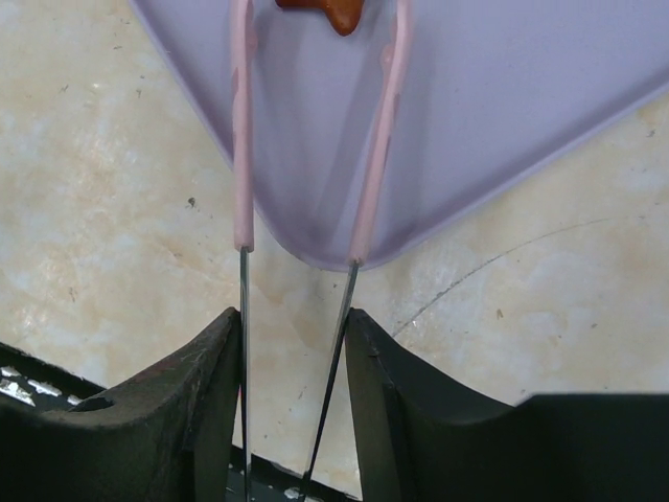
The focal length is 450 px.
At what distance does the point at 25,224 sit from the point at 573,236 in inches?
8.89

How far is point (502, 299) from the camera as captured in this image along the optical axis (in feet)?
0.62

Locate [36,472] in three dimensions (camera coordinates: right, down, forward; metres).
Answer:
(-0.025, 0.018, 0.035)

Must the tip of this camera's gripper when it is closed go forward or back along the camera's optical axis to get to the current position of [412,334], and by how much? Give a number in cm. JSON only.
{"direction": "forward", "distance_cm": 3.9}

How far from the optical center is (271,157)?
181 mm

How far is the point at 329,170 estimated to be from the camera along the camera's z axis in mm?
183

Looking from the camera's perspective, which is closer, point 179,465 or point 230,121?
point 179,465

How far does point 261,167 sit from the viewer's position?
181 mm

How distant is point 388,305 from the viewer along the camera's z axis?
18.7 centimetres

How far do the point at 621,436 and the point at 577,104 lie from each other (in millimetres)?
186

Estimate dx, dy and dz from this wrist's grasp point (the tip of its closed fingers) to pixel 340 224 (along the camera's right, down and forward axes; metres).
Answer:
(0.015, -0.032, 0.036)

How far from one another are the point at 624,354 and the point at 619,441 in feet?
0.62

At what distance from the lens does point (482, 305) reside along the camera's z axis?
0.620 feet

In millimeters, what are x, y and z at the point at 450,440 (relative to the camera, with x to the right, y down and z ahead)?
(12, 19, 46)

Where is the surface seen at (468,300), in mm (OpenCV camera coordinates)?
(55, 20, 189)

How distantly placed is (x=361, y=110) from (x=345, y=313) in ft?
0.27

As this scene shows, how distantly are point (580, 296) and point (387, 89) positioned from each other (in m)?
0.12

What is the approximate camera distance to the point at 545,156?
184 mm

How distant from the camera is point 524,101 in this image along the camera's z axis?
0.19 metres

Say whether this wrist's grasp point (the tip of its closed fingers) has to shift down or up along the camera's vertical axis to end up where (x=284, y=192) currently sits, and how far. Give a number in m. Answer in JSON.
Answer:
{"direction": "up", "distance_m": 0.045}

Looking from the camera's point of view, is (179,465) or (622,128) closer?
(179,465)

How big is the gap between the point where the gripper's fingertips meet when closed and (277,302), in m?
0.04

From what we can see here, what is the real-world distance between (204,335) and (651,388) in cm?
18.7

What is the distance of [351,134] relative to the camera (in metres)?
0.18

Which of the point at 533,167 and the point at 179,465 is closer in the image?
the point at 179,465
